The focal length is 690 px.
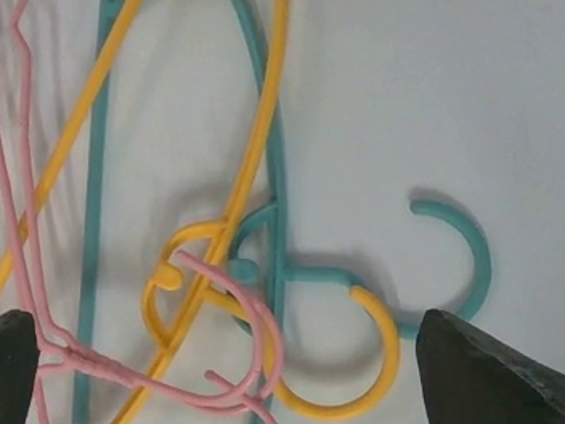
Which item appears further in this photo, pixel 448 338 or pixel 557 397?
pixel 448 338

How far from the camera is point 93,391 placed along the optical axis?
12.57 inches

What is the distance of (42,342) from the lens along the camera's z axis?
31.9cm

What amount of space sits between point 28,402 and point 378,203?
0.643 feet

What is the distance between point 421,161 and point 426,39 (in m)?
0.054

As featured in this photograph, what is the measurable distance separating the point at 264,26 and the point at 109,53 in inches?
2.88

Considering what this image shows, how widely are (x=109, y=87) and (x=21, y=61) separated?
0.049 meters

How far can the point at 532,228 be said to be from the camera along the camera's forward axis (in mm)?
294

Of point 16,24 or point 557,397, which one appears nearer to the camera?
point 557,397

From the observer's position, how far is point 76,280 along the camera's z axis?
0.326 meters

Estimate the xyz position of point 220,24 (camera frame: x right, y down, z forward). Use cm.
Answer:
(-3.0, -8.7, 32.8)

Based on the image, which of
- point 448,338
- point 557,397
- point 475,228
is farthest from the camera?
point 475,228

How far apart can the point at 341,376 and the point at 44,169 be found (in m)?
0.168

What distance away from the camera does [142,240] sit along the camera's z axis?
1.059 ft

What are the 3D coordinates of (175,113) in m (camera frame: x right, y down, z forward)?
(-0.051, -0.046, 0.327)

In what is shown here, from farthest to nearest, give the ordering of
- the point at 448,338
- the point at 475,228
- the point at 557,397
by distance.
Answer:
the point at 475,228
the point at 448,338
the point at 557,397

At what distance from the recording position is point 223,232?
30.8 cm

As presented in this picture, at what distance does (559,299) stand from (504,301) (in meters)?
0.021

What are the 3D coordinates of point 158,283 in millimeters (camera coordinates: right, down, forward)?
(-56, 32, 305)

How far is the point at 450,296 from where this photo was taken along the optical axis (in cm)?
29.6

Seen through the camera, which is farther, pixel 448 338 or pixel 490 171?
pixel 490 171

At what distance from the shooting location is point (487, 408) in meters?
0.111

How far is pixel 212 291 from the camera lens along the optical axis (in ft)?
1.010
